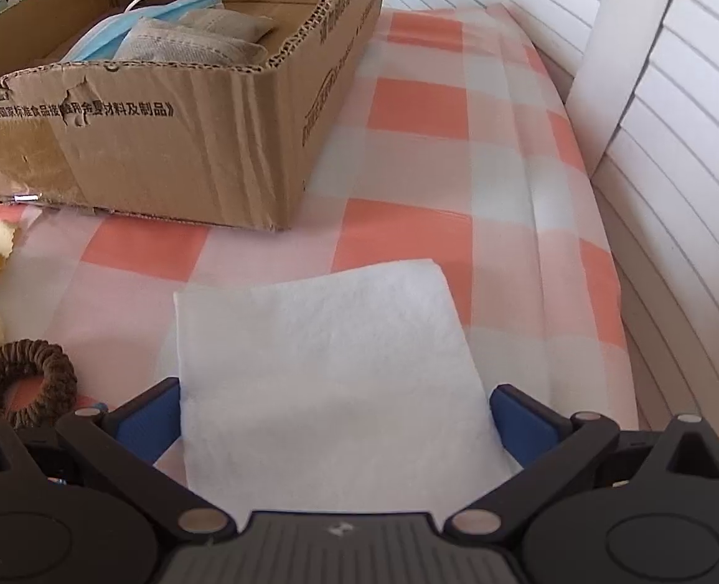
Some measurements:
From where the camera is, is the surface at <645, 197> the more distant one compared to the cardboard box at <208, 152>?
yes
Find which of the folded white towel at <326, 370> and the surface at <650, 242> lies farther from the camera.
the surface at <650, 242>
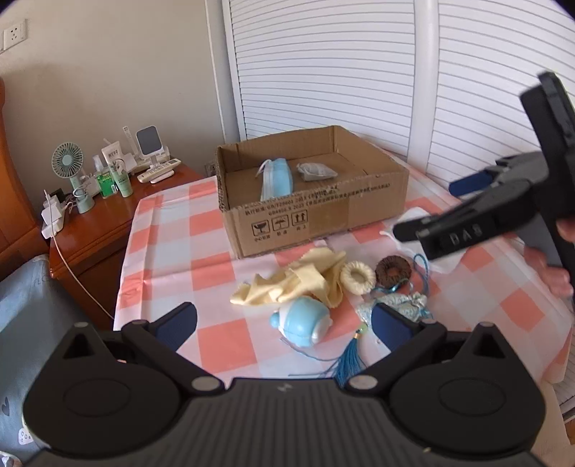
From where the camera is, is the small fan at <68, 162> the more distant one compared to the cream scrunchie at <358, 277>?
yes
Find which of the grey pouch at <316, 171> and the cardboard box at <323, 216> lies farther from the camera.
the grey pouch
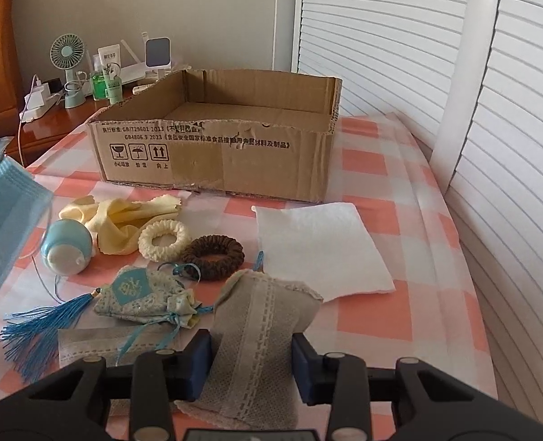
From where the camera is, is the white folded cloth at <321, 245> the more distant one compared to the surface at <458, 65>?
no
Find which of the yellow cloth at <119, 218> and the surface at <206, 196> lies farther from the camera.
the surface at <206, 196>
